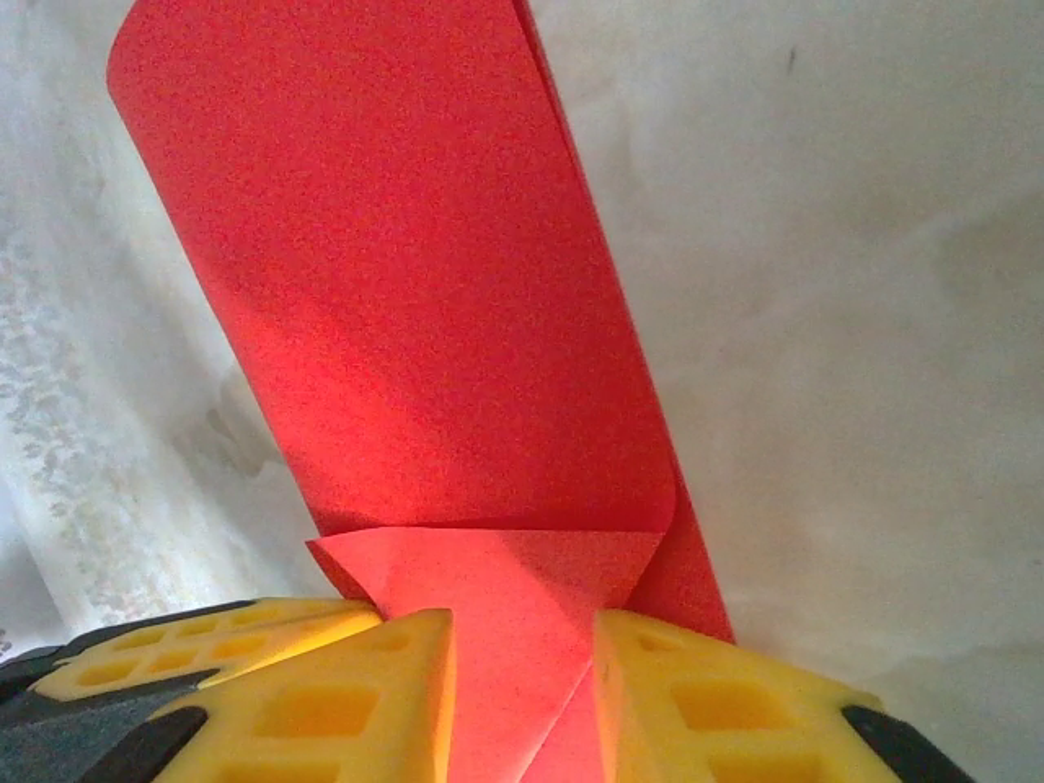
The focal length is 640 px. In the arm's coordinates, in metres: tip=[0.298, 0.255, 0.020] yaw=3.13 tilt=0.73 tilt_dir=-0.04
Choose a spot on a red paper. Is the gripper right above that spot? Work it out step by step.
Red paper: at (371, 186)
Where the gripper would land: (569, 604)
Error right in the picture ≈ -0.040 m
Error up in the picture ≈ 0.060 m
Picture right, in the arm's axes = (cos(yaw), sin(yaw)) = (cos(3.13), sin(3.13)) = (-1.000, 0.012)
Picture up, in the arm's axes = (-sin(yaw), cos(yaw)) = (-0.012, -1.000)
Move = error right · picture right + error up · picture up = -0.040 · (-1.000, 0.012) + 0.060 · (-0.012, -1.000) = (0.039, -0.060) m
New position = tip + move = (0.298, 0.255) + (0.039, -0.060) = (0.337, 0.195) m
Distance to move = √(0.039² + (-0.060)²) = 0.072 m
Lined up (within 0.02 m)? 0.072 ≥ 0.02, so no
